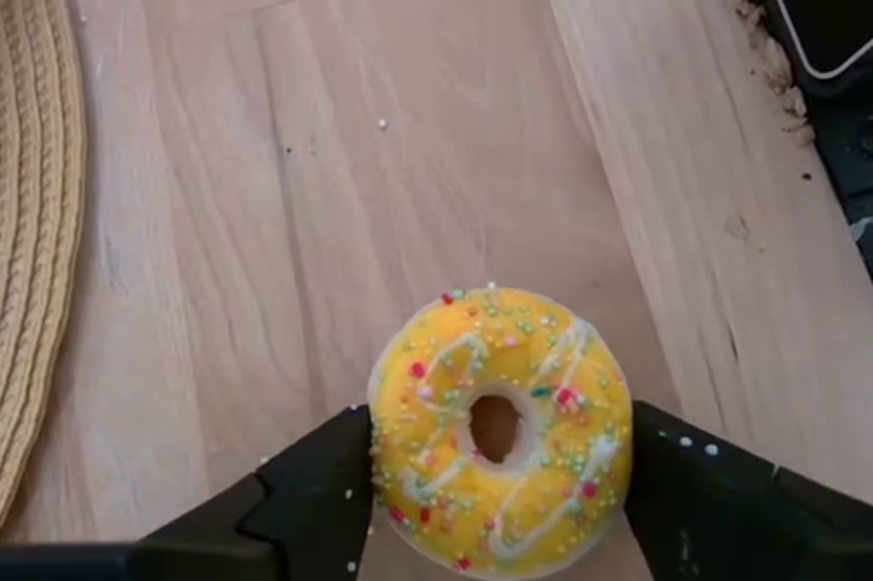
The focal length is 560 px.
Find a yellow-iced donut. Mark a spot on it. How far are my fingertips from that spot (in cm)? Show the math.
Where the fingertips would meet: at (490, 416), depth ~ 11.0 cm
Yellow-iced donut: at (500, 483), depth ~ 9.2 cm
Ahead = object depth - fingertip depth = 9.2 - 11.0 = -1.8 cm
Right of the fingertips ~ 0.0 cm
Down from the fingertips ~ 0.8 cm
Straight-line distance = sqrt(ahead**2 + right**2 + down**2) = sqrt((-1.8)**2 + 0.0**2 + 0.8**2) = 2.0 cm
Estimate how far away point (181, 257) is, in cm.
12.4
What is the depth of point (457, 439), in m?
0.096
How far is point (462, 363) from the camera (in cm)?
9.6
